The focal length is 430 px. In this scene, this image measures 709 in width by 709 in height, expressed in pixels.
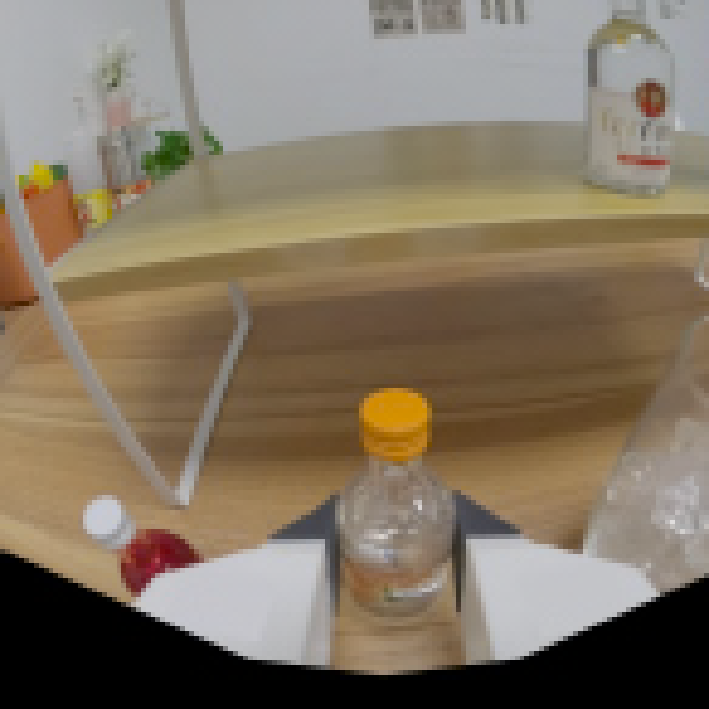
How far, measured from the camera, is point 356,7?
4.433 ft

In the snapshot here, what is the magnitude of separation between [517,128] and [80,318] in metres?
0.513

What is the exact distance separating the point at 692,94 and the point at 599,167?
2.496m

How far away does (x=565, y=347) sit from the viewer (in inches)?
11.91

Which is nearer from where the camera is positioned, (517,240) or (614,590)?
(614,590)

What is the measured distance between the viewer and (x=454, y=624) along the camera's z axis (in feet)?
0.543

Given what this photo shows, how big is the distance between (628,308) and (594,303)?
0.034 metres

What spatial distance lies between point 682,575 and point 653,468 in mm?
56

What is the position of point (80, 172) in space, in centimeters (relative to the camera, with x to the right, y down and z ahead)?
(-42.7, -25.6, 50.1)

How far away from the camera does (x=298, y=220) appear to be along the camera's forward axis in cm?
14.0

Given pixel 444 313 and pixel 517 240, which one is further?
pixel 444 313

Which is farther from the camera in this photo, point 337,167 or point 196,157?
point 196,157

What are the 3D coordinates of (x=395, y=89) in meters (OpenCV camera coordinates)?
(0.168, -1.148, 1.588)

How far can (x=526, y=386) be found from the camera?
28.0cm

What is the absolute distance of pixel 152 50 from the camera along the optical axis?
1.277m

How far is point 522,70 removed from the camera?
1484 millimetres

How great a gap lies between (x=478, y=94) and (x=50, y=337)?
186.5cm

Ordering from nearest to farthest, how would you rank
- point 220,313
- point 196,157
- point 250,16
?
point 196,157, point 220,313, point 250,16

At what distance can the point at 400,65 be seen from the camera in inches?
59.69

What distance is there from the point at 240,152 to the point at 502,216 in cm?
22.6

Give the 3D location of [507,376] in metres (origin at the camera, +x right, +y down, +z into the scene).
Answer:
(0.108, 0.018, 0.290)

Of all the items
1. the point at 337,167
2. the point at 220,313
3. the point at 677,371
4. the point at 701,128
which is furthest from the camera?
the point at 701,128

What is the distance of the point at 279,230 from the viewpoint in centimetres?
13.5
